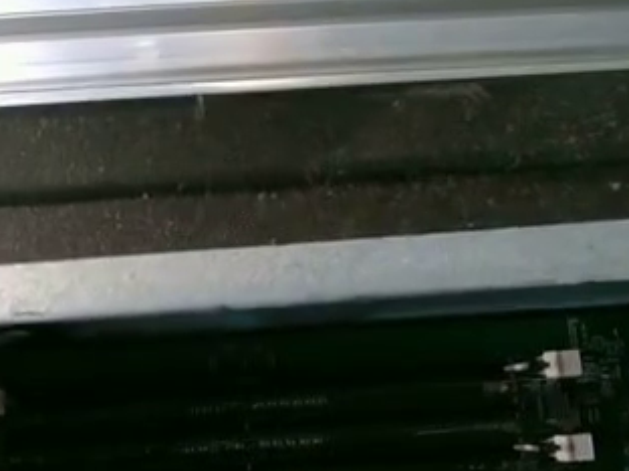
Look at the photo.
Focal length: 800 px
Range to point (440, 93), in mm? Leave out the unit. 70
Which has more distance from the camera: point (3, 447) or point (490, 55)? point (490, 55)
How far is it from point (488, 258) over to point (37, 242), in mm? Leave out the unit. 38
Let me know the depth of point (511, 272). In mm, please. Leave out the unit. 70
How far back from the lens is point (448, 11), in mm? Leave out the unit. 264
